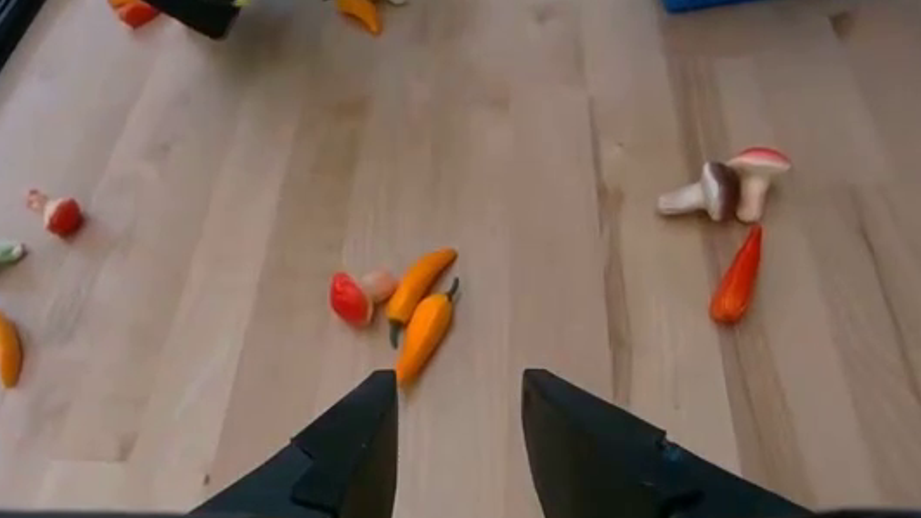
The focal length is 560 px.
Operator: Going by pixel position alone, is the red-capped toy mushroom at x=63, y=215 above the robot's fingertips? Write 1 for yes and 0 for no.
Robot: 1
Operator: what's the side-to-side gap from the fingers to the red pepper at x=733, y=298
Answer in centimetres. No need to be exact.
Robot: 13 centimetres right
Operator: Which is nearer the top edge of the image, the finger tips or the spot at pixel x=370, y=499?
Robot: the finger tips
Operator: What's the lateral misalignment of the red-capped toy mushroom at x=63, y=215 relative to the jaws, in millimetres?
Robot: 232 millimetres left
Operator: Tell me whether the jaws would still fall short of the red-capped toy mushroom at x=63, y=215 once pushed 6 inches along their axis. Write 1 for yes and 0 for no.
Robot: 1
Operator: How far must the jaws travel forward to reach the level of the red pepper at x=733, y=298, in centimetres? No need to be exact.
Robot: about 14 centimetres
